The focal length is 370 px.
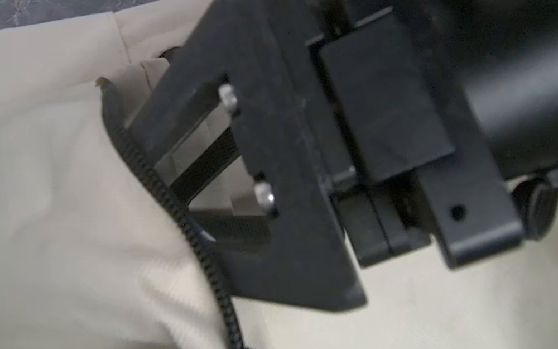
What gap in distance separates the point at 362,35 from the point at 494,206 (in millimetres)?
37

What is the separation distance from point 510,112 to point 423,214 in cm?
3.4

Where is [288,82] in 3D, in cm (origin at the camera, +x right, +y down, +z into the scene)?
(0.2, -1.8, 7.6)

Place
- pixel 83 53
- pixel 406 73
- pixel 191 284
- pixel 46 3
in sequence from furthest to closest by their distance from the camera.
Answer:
1. pixel 46 3
2. pixel 83 53
3. pixel 191 284
4. pixel 406 73

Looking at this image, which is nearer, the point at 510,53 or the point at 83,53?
the point at 510,53

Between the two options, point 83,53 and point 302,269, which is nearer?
point 302,269

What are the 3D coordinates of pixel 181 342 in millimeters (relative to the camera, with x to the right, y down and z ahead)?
(-24, 38, 90)

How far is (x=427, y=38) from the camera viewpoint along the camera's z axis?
7.2 cm

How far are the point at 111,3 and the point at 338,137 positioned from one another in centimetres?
23.9

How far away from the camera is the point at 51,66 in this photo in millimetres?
205

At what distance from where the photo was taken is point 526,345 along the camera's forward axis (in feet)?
0.636

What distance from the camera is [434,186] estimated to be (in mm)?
72

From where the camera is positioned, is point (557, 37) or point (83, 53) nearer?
point (557, 37)

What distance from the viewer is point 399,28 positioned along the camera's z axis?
7.1 centimetres

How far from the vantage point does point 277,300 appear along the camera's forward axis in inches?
3.32

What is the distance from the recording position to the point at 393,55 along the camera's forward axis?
7.2cm

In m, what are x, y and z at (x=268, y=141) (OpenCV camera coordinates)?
(-0.003, -0.007, 0.079)

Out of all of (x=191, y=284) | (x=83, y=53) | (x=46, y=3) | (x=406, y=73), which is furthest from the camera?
(x=46, y=3)

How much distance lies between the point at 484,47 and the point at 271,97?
5.1cm

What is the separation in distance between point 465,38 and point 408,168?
0.039 meters

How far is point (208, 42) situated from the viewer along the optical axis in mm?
82

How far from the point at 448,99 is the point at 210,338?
7.0cm

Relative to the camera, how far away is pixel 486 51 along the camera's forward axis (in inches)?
3.51
